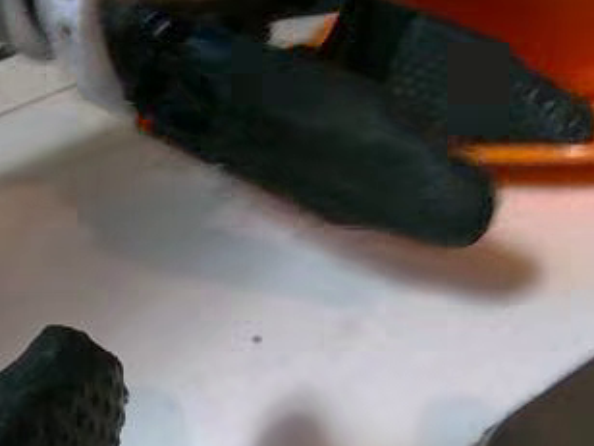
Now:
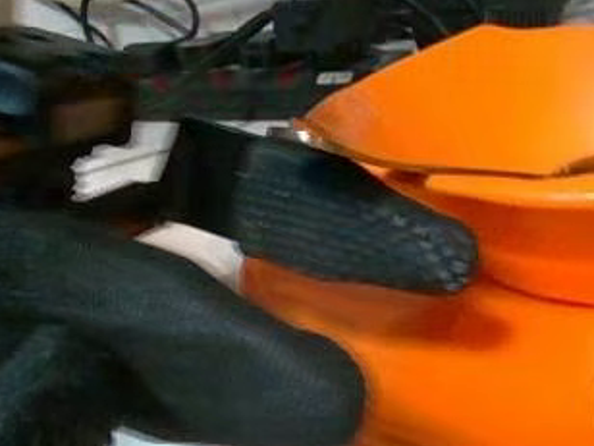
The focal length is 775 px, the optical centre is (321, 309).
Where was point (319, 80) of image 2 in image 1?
out of view
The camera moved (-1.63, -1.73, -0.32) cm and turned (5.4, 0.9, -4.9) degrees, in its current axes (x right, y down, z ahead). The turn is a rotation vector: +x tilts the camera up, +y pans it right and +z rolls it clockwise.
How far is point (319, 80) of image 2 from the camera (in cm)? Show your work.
Same point in image 1: out of view, so can't triangulate
Depth ≈ 49.7 cm
